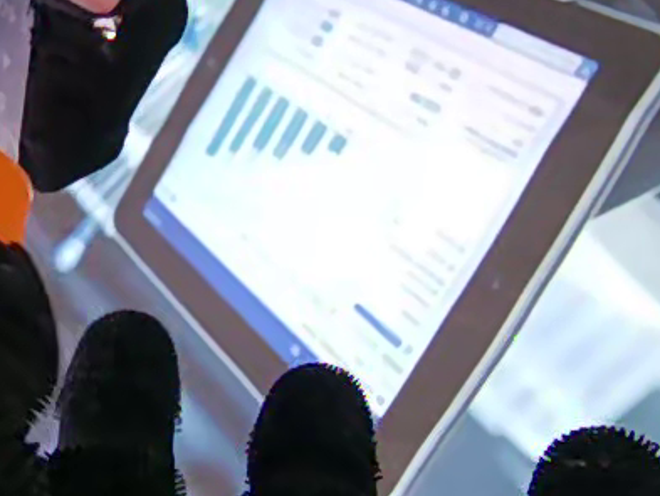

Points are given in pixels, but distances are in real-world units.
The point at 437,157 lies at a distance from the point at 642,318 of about 19.3 cm.
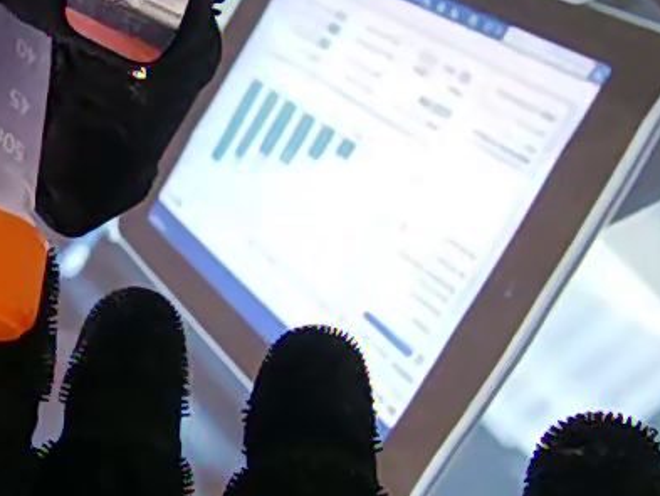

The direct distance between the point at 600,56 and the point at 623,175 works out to 10.1 cm.
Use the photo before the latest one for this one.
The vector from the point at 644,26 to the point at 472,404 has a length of 29.7 cm.
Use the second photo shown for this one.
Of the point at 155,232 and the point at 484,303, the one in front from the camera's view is the point at 484,303.
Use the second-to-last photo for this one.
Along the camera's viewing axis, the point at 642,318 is 65.2 cm out.
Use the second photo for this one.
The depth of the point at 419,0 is 84.0 cm.
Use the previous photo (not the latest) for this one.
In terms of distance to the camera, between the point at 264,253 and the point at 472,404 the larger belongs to the point at 264,253.
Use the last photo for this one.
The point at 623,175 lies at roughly 70.0 cm from the camera.
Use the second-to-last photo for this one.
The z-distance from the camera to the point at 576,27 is 77.1 cm.
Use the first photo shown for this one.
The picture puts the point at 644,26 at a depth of 75.0 cm.
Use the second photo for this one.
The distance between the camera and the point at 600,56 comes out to 75.0 cm.
